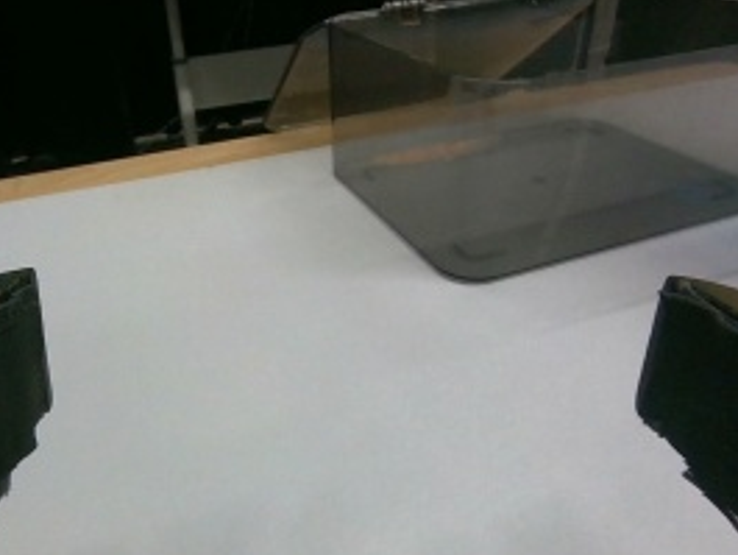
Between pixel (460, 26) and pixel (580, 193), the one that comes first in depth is pixel (580, 193).
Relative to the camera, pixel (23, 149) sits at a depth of 67.0 in.
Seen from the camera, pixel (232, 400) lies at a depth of 9.2 in.
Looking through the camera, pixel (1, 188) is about 17.2 in away.
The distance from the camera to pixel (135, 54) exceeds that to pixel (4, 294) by 58.8 in.
